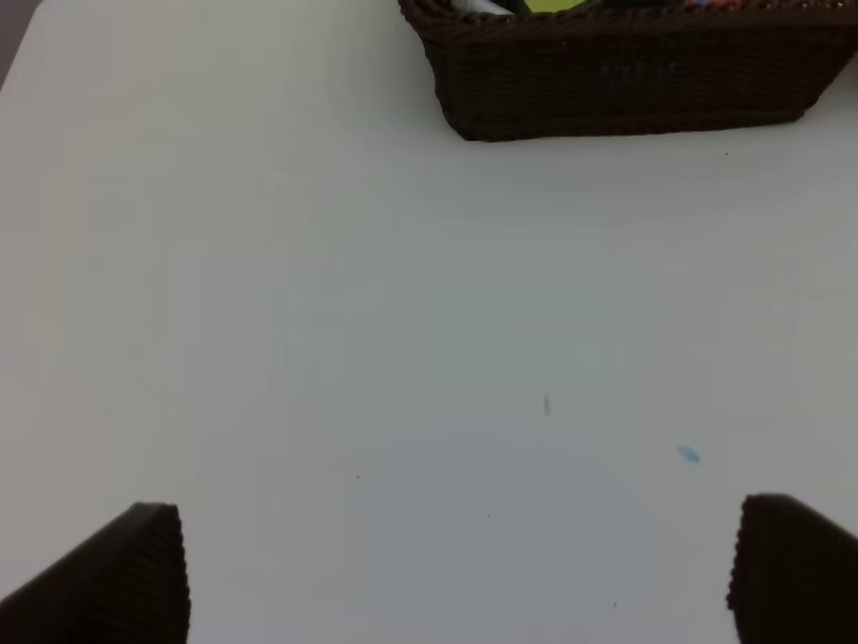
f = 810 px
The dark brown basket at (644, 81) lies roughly 43.7 centimeters from the fingertips.
